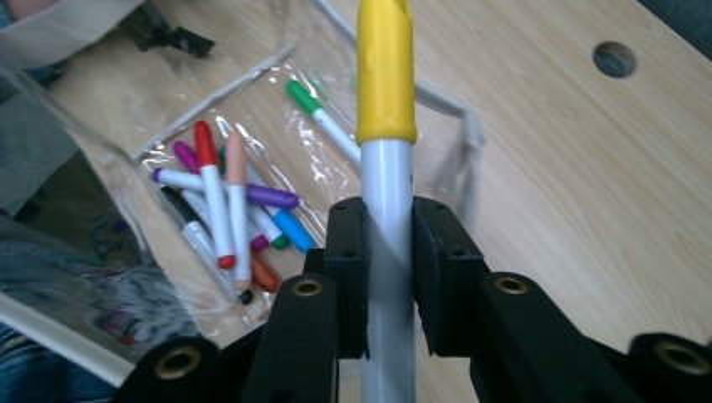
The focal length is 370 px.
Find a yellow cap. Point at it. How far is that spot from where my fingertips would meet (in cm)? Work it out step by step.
Where the fingertips would meet: pixel (384, 222), depth: about 11.2 cm
Yellow cap: pixel (383, 76), depth: about 11.2 cm
Forward = object depth - fingertip depth = 11.2 - 11.2 = 0.0 cm
Right of the fingertips: about 0.0 cm
Down from the fingertips: about -4.5 cm
Straight-line distance = sqrt(forward^2 + right^2 + down^2) = sqrt(0.0^2 + 0.0^2 + (-4.5)^2) = 4.5 cm
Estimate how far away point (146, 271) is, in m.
0.335
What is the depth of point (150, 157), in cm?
35.8
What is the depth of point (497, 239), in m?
0.347
